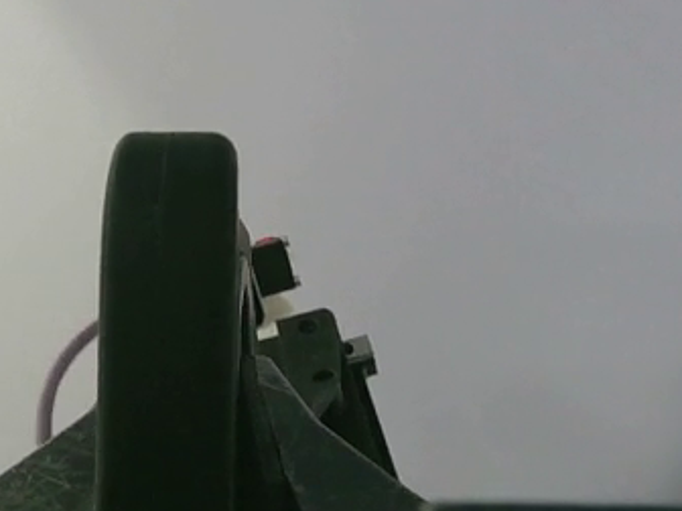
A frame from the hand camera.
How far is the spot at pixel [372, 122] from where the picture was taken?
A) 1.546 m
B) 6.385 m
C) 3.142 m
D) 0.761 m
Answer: D
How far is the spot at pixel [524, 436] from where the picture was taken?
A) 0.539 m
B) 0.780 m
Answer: B
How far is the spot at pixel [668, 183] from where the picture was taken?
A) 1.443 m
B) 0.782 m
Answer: B
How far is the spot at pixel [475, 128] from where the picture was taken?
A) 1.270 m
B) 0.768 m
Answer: B
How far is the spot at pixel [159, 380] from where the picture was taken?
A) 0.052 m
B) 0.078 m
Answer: B
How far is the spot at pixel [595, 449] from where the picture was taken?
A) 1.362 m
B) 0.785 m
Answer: B
